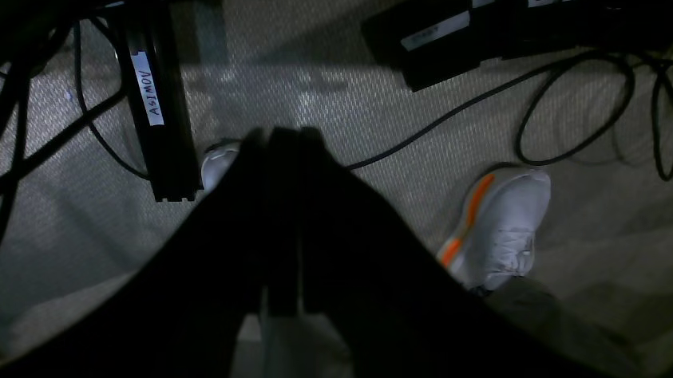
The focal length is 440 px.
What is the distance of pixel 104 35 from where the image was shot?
0.463 m

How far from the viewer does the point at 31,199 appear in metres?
0.567

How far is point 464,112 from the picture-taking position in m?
0.625

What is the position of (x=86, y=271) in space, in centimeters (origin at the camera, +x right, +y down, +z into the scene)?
(-38.2, 12.6, 65.1)

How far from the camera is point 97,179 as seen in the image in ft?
1.845

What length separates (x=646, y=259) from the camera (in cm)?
82.1

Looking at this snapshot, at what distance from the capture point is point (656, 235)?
0.789 meters

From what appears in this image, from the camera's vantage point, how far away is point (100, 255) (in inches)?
25.01

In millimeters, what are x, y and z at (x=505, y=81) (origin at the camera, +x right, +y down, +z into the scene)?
(229, -146, 606)

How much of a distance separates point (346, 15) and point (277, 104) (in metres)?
0.144

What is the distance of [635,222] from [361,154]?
0.497 m

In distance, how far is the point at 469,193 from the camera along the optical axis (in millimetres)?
706

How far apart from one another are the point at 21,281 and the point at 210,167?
36.7 centimetres

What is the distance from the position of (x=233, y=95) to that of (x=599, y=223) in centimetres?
63.9

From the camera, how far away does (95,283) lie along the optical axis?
26.22 inches

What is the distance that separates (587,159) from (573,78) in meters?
0.144

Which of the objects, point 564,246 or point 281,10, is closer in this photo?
point 281,10

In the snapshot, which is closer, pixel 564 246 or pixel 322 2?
pixel 322 2

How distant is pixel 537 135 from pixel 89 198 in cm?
64.1

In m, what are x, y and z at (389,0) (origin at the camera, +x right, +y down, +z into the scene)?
(0.064, -0.228, 0.528)

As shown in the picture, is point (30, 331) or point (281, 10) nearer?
point (281, 10)
